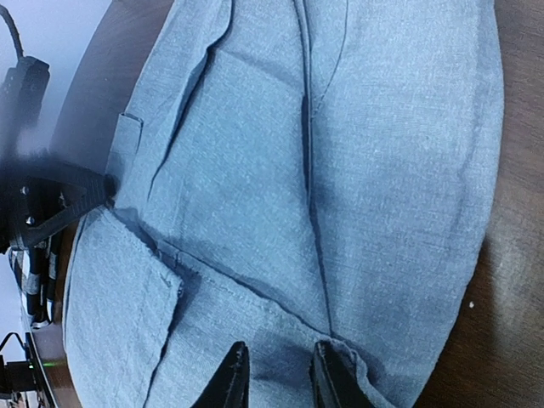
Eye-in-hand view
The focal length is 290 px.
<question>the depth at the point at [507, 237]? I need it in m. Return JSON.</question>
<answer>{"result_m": 0.070}</answer>
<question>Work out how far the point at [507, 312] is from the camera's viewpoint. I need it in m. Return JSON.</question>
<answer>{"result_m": 0.066}</answer>
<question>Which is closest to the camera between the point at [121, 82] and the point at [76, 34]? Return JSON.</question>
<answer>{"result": "point at [121, 82]"}</answer>
